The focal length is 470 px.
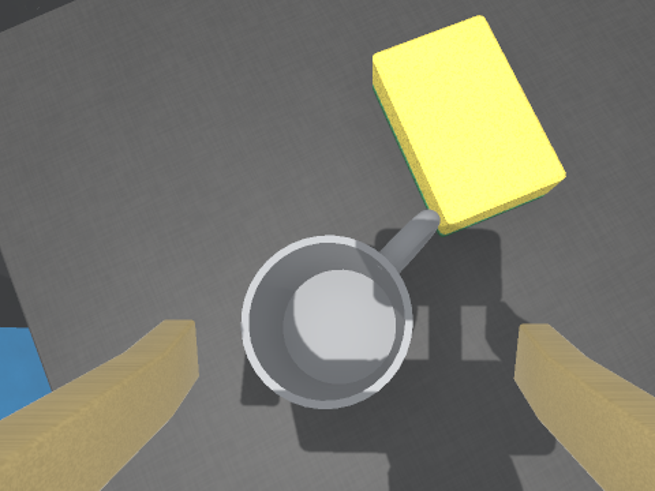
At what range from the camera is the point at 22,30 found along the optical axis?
1.027 ft

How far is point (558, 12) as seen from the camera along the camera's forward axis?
0.283 metres

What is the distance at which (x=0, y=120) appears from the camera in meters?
0.301

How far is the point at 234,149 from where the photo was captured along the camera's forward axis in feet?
0.931

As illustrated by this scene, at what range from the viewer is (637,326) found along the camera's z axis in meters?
0.241

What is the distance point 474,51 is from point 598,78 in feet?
0.292

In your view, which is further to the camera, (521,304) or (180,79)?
(180,79)

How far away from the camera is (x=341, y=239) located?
18.9 centimetres

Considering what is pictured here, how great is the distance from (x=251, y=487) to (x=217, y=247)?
128 millimetres

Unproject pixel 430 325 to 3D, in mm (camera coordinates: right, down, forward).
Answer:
(56, 43, 252)

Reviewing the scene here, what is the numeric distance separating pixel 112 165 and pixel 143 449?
0.159 meters

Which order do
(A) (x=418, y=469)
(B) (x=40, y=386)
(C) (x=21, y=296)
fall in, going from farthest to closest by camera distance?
1. (B) (x=40, y=386)
2. (C) (x=21, y=296)
3. (A) (x=418, y=469)

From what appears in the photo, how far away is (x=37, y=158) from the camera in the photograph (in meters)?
0.294

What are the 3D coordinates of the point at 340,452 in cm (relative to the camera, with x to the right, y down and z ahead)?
(0.7, 10.7, 24.4)

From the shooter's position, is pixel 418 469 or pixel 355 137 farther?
pixel 355 137

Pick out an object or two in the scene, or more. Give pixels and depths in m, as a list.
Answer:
- mug (332, 317): 0.254 m
- sponge (464, 124): 0.238 m

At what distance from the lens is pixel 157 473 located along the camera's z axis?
251 millimetres

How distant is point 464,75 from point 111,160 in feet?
0.681
